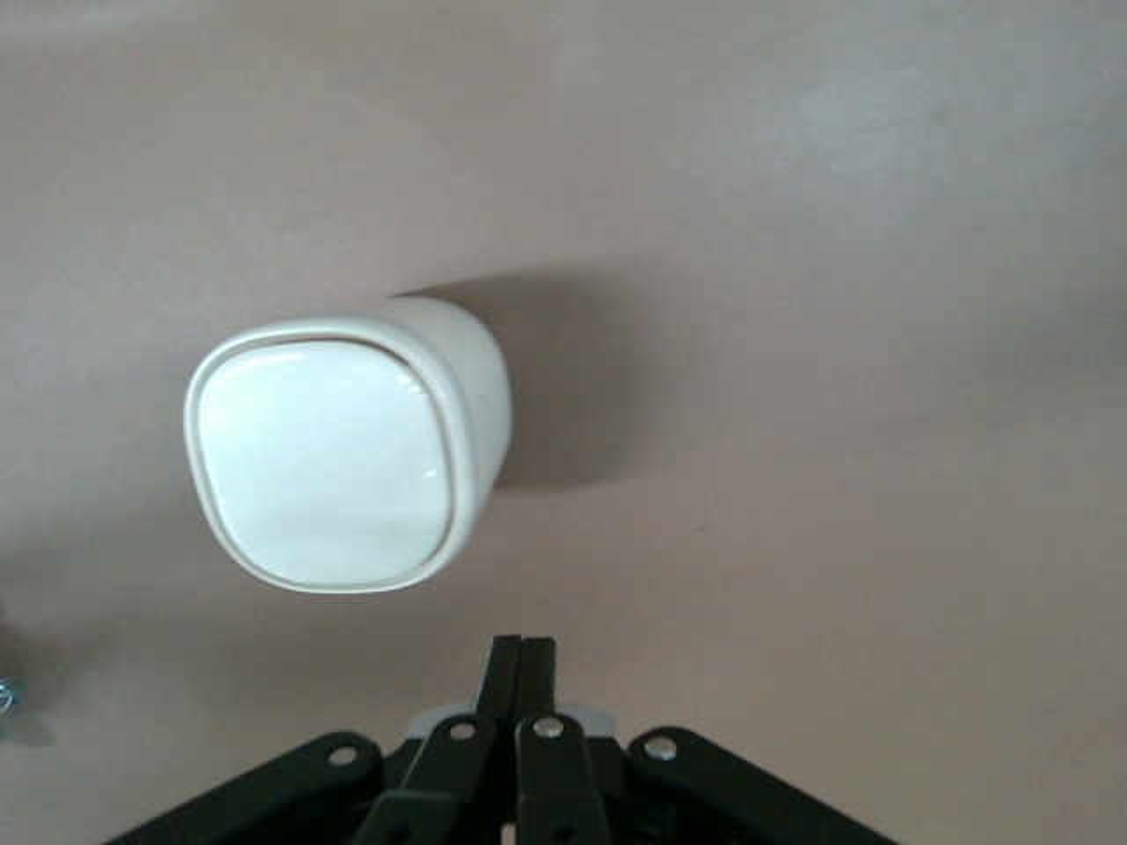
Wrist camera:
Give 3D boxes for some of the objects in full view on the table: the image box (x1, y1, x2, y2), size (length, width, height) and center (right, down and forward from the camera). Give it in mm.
1. white plastic container: [185, 298, 511, 593], [127, 126, 138], [-97, 1, 365] mm

